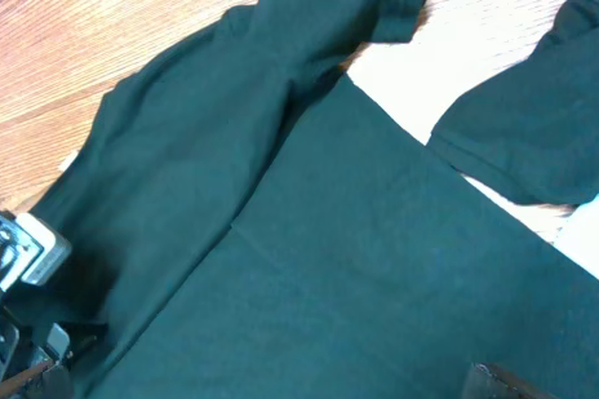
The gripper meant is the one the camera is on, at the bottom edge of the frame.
Q1. Am I, at my fingertips, closer than 60 cm to the cloth at (x=302, y=271)?
A1. Yes.

